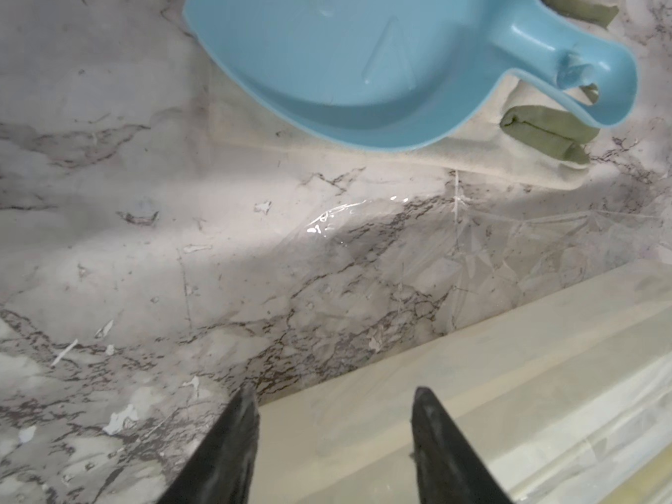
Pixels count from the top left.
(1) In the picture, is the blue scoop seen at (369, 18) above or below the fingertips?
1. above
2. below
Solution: 1
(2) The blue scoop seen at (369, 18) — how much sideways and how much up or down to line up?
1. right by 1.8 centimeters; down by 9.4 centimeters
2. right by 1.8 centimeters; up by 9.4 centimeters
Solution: 2
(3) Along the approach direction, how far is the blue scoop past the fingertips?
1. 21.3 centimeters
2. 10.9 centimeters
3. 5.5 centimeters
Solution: 2
